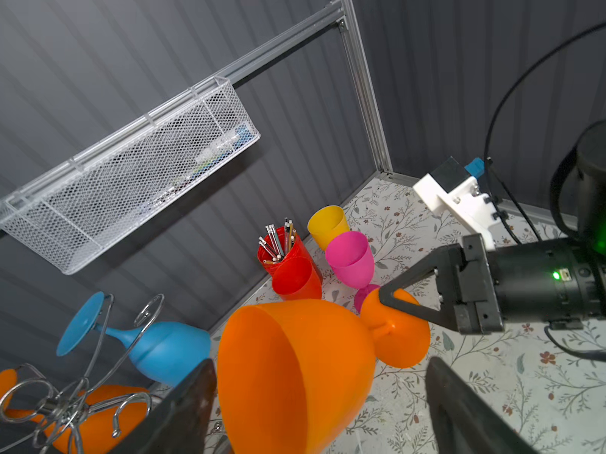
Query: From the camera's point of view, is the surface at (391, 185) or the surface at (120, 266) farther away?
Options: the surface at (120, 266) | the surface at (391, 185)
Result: the surface at (391, 185)
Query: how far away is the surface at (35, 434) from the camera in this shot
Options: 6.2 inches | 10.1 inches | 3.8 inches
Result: 10.1 inches
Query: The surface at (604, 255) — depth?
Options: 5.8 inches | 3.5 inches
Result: 5.8 inches
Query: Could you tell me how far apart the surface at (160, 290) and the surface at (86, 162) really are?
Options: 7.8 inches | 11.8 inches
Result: 11.8 inches
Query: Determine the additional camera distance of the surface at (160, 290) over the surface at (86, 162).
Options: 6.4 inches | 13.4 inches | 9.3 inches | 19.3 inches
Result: 6.4 inches
